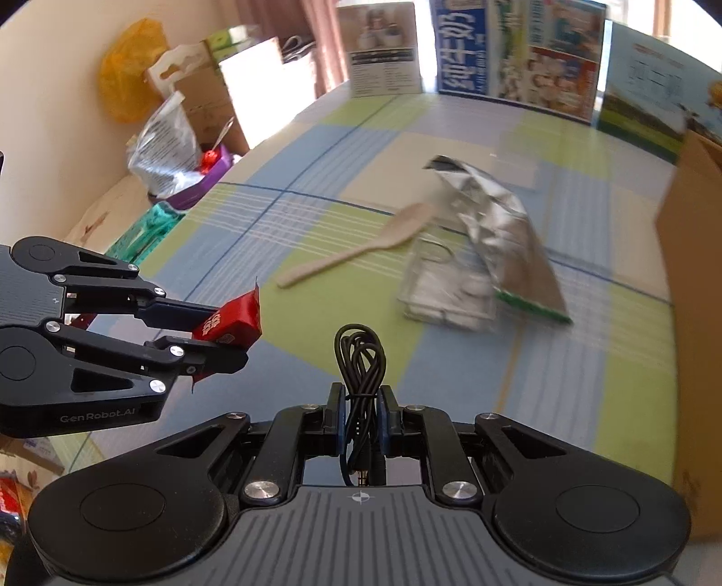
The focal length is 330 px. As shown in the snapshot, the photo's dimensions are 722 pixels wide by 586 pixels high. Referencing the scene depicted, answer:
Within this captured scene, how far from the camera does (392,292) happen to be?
26.6 cm

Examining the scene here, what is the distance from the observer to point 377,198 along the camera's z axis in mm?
337

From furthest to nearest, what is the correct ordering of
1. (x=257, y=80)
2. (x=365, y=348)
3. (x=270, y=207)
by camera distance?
1. (x=257, y=80)
2. (x=270, y=207)
3. (x=365, y=348)

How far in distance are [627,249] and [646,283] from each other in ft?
0.139

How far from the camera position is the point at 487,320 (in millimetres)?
238

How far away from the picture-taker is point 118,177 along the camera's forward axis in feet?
3.922

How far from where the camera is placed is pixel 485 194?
9.25 inches

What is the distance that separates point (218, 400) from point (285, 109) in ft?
4.222

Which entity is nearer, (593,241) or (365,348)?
(365,348)

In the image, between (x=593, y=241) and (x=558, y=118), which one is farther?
(x=558, y=118)

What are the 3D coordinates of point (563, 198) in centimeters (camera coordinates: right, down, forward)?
(21.8, -12.3, 30.1)

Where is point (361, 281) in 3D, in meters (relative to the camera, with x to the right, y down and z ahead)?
(0.001, -0.026, 0.277)

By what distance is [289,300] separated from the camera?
27.6 cm

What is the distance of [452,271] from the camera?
268mm

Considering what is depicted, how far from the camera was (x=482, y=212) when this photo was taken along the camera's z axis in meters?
0.248

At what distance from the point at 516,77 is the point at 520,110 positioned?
5.7 cm

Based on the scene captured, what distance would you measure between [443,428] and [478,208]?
222mm
